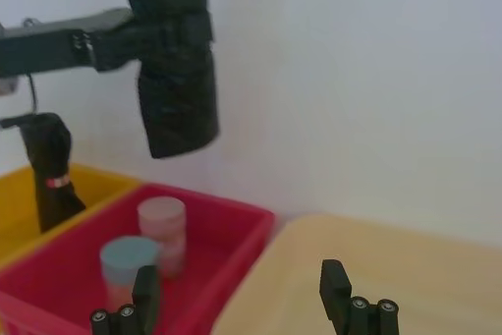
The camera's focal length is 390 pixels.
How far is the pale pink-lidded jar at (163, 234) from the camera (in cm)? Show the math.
Physical size ≈ 8.6 cm
Endpoints: (160, 198), (167, 277)
Size in pixels = sqrt((167 - 160)^2 + (277 - 198)^2) = 79 px
Depth = focal length * physical size / size in pixels = 390 * 8.6 / 79 = 42.5 cm
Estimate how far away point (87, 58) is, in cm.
25.1
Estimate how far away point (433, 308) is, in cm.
38.8
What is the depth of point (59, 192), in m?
0.45
